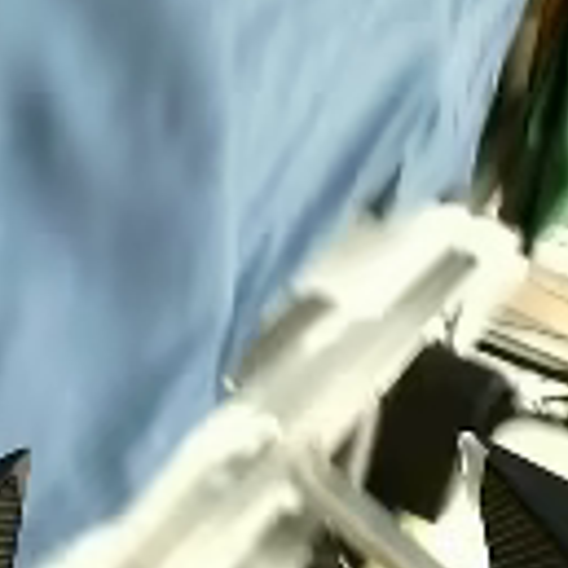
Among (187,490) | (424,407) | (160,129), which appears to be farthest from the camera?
(424,407)

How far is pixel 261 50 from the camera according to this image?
17.27 inches

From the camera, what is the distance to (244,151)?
0.465m

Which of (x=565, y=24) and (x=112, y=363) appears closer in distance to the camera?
(x=112, y=363)

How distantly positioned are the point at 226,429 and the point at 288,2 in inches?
9.57

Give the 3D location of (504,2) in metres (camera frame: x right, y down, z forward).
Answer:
(0.149, -0.192, 0.731)

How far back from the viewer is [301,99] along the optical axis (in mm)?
495

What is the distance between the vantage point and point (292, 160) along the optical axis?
0.518 metres

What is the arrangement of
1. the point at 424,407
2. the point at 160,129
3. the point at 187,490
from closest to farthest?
the point at 160,129, the point at 187,490, the point at 424,407

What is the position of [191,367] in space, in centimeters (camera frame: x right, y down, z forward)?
(-4.5, 4.0, 50.7)

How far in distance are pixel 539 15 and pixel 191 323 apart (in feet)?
1.544

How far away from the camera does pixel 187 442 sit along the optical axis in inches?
21.19

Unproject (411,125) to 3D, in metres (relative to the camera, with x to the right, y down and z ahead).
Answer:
(0.079, -0.099, 0.666)

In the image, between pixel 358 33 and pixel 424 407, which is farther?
pixel 424 407

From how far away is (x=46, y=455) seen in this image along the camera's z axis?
1.367 ft

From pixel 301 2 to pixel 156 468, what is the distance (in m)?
0.231

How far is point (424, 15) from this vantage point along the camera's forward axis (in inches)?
23.54

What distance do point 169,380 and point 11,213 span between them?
0.573 feet

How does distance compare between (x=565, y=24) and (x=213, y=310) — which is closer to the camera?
(x=213, y=310)

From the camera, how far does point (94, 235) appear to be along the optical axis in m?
0.382

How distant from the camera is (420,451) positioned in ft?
2.612

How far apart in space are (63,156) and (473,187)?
0.591 m
